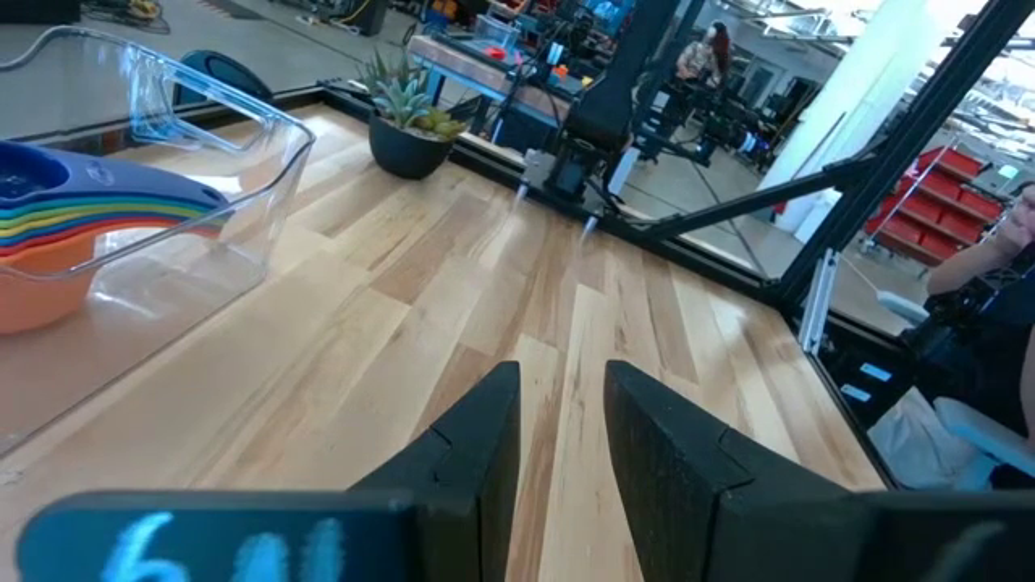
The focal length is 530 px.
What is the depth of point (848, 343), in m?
0.800
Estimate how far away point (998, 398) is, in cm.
68.0
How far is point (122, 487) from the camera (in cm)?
22.1
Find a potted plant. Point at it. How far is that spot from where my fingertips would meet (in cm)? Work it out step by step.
Where the fingertips would meet: at (569, 387), depth ≈ 11.0 cm
Potted plant: at (414, 131), depth ≈ 59.7 cm
Forward = object depth - fingertip depth = 59.7 - 11.0 = 48.7 cm
Right of the fingertips ≈ -13.1 cm
Down from the fingertips ≈ -20.6 cm
Total distance = sqrt(forward^2 + right^2 + down^2) = sqrt(48.7^2 + (-13.1)^2 + (-20.6)^2) = 54.5 cm
